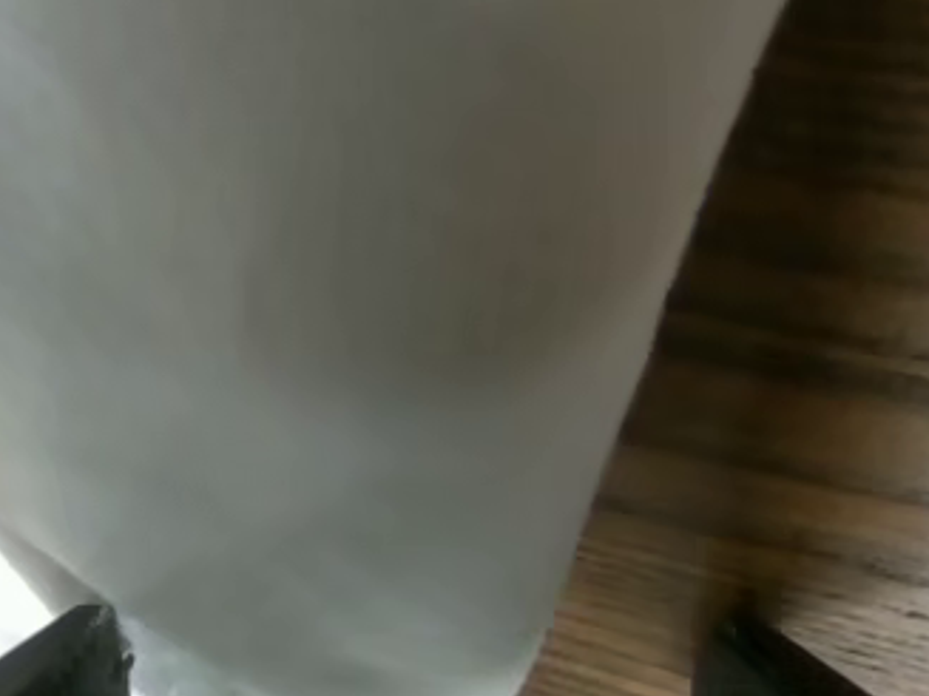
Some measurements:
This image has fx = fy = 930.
Question: Shift the hand to face the white fabric @ (112, 149): how much over and up or down? Roughly is fine.
Answer: 3 cm left, 5 cm up

